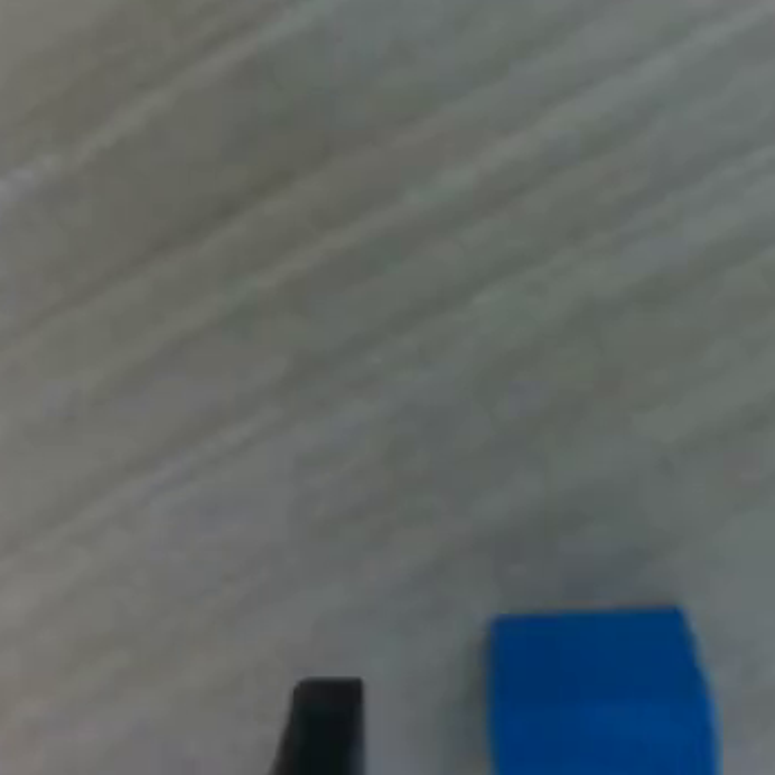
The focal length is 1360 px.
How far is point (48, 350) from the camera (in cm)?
17.6
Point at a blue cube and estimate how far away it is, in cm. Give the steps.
Pixel: (601, 693)
Edge pixels: (487, 691), (708, 691)
Size in the image = 708 − 487 = 221 px
True size ≈ 2.5 cm
Distance from the camera = focal length × true size / size in the image = 1360 × 2.5 / 221 = 15.4 cm
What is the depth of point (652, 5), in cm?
16.7
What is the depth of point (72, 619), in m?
0.18
